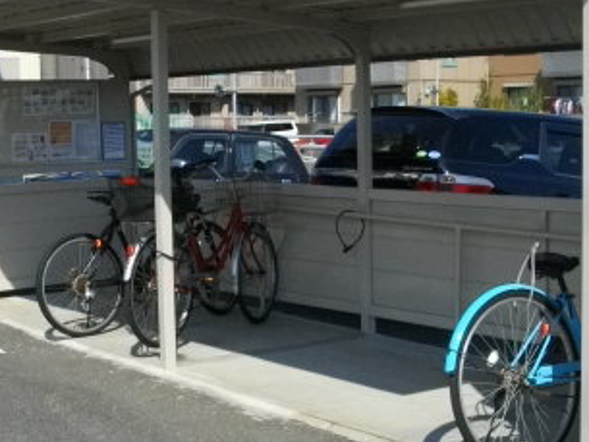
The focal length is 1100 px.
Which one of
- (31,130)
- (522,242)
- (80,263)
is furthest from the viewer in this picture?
(31,130)

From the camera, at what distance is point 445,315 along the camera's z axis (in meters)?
7.46

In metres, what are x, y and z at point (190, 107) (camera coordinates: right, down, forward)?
(-5.31, -5.82, 56.46)

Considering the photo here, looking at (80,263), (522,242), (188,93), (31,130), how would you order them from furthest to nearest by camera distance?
(188,93) → (31,130) → (80,263) → (522,242)

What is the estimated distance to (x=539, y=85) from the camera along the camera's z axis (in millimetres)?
33517

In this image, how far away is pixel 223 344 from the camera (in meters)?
7.97

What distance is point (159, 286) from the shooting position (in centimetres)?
712

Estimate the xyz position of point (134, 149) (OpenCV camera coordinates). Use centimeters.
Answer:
(-152, -68, 1052)

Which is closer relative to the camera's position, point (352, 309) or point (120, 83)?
point (352, 309)

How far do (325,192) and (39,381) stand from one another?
277 cm

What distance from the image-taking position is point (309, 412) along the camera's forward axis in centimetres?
611

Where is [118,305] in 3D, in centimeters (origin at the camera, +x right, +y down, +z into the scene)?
(-131, 63, 824)

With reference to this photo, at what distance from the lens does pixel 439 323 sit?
7.49 meters

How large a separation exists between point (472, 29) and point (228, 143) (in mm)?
5564

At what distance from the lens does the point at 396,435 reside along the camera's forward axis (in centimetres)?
563

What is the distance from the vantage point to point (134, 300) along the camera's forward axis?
7508 mm

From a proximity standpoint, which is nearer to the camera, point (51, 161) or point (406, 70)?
point (51, 161)

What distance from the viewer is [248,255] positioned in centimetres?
857

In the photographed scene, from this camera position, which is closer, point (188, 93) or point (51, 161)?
point (51, 161)

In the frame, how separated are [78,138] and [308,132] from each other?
32666 mm

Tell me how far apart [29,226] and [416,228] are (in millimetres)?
4014

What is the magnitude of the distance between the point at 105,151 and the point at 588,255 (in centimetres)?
665

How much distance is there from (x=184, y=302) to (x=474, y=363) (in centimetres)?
281
